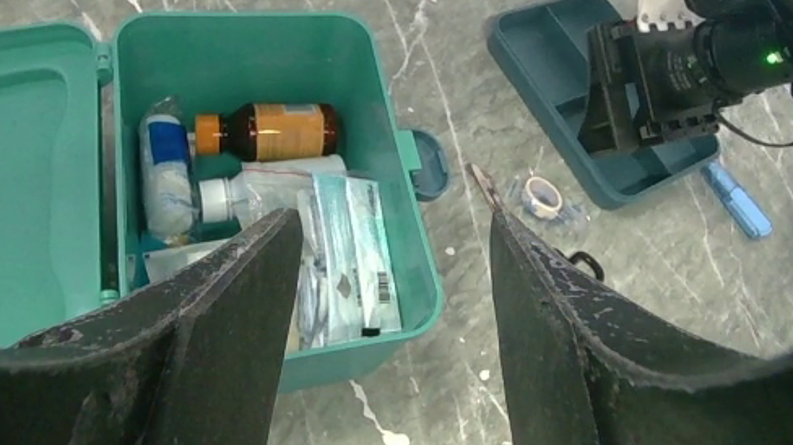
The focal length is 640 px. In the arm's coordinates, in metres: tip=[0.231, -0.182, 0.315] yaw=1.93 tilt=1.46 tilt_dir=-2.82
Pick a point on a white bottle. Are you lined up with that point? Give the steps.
White bottle: pixel (166, 177)
Going straight down, the gripper lands at: (277, 440)
Offset right in the picture: about -0.095 m
Offset up in the picture: about 0.142 m
Picture right, in the arm's axes = (cos(yaw), sin(yaw)) = (cos(1.93), sin(1.93)) = (-0.352, 0.936)
Picture up, in the arm's axes = (-sin(yaw), cos(yaw)) = (-0.936, -0.352)
Move = offset right * picture right + offset up * picture up = -0.095 * (-0.352, 0.936) + 0.142 * (-0.936, -0.352) = (-0.099, -0.139) m
New position = tip + move = (0.231, -0.182) + (-0.099, -0.139) = (0.132, -0.321) m
Length of the move = sqrt((-0.099)^2 + (-0.139)^2) = 0.171 m
Lined up (within 0.02 m)? 0.171 >= 0.02, so no
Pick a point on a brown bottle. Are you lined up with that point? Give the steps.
Brown bottle: pixel (278, 130)
Going straight down, the gripper lands at: (277, 440)
Offset right in the picture: about -0.030 m
Offset up in the picture: about 0.195 m
Picture right, in the arm's axes = (cos(yaw), sin(yaw)) = (cos(1.93), sin(1.93)) = (-0.352, 0.936)
Picture up, in the arm's axes = (-sin(yaw), cos(yaw)) = (-0.936, -0.352)
Move = offset right * picture right + offset up * picture up = -0.030 * (-0.352, 0.936) + 0.195 * (-0.936, -0.352) = (-0.172, -0.097) m
New position = tip + move = (0.231, -0.182) + (-0.172, -0.097) = (0.059, -0.279) m
Length of the move = sqrt((-0.172)^2 + (-0.097)^2) = 0.197 m
Lined up (within 0.02 m)? 0.197 >= 0.02, so no
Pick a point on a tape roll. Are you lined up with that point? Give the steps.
Tape roll: pixel (545, 192)
Going straight down, the gripper lands at: (277, 440)
Offset right in the picture: about 0.195 m
Offset up in the picture: about 0.203 m
Picture right, in the arm's axes = (cos(yaw), sin(yaw)) = (cos(1.93), sin(1.93)) = (-0.352, 0.936)
Picture up, in the arm's axes = (-sin(yaw), cos(yaw)) = (-0.936, -0.352)
Move = offset right * picture right + offset up * picture up = 0.195 * (-0.352, 0.936) + 0.203 * (-0.936, -0.352) = (-0.259, 0.111) m
New position = tip + move = (0.231, -0.182) + (-0.259, 0.111) = (-0.028, -0.071) m
Length of the move = sqrt((-0.259)^2 + 0.111^2) = 0.282 m
Lined up (within 0.02 m)? 0.282 >= 0.02, so no
